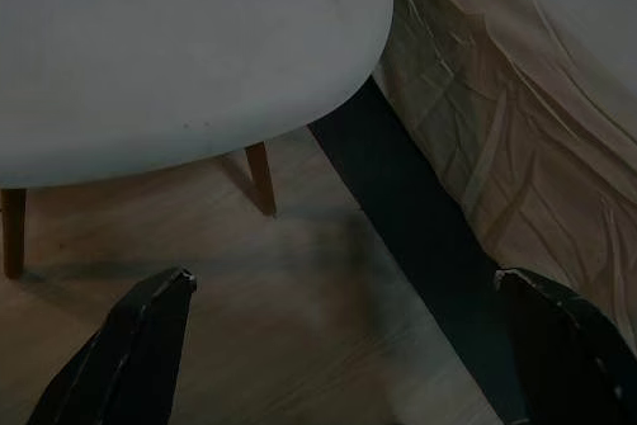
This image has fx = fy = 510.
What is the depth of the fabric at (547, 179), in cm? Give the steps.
True size ~ 23.2 cm
Opposite edges: (483, 247), (636, 88)
Size in the image = sqrt((636 - 483)**2 + (247 - 88)**2) = 221 px
Depth = focal length * true size / size in the image = 510 * 23.2 / 221 = 53.5 cm
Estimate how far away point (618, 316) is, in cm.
50.9
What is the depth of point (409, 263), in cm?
81.1
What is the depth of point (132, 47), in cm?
37.1
